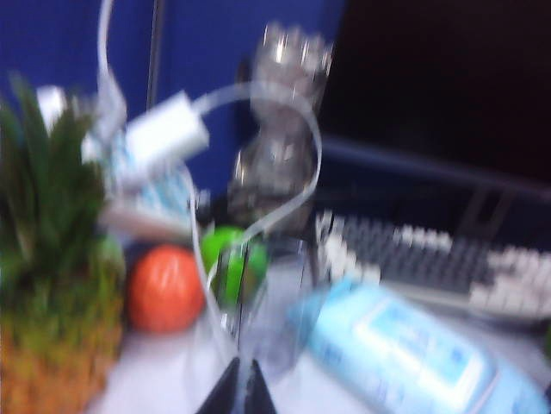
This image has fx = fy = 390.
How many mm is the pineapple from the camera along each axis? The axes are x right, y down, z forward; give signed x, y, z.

(-126, 36, 225)

